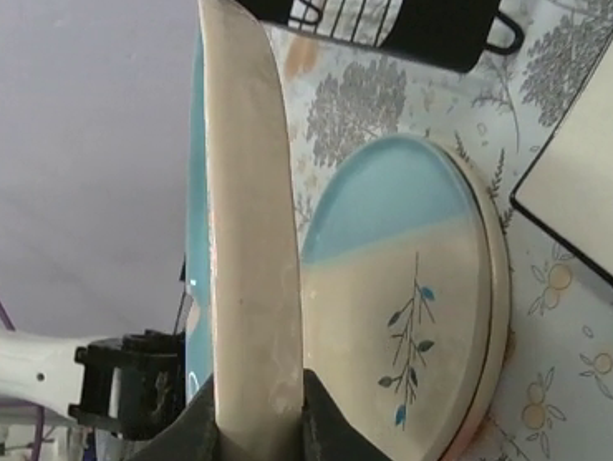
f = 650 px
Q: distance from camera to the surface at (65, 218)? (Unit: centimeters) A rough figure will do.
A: 78 cm
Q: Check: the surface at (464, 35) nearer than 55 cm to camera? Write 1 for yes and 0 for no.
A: 1
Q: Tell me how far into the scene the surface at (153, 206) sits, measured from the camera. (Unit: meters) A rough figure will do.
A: 0.81 m
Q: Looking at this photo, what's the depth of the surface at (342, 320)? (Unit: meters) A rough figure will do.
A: 0.41 m
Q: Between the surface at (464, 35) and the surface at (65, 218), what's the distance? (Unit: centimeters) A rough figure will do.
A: 59 cm
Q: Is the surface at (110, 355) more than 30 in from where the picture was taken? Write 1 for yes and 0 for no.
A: 0
